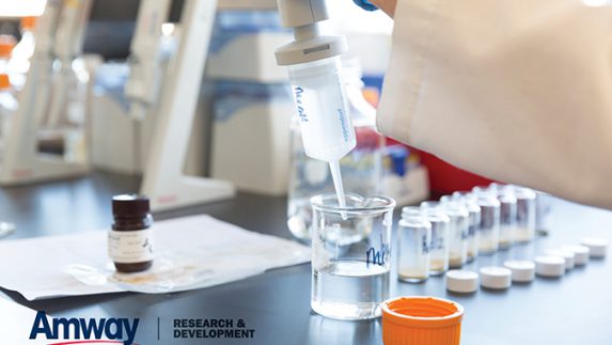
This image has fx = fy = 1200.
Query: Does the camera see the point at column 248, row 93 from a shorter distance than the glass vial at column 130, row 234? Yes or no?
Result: No.
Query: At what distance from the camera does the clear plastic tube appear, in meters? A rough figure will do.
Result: 1.1 metres.
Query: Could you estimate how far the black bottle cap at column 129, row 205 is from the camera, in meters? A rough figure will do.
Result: 1.2 metres.
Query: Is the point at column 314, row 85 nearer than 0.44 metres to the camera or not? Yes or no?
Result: No.
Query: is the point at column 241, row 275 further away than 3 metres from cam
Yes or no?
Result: No.
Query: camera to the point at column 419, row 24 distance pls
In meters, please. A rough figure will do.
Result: 1.0 metres.
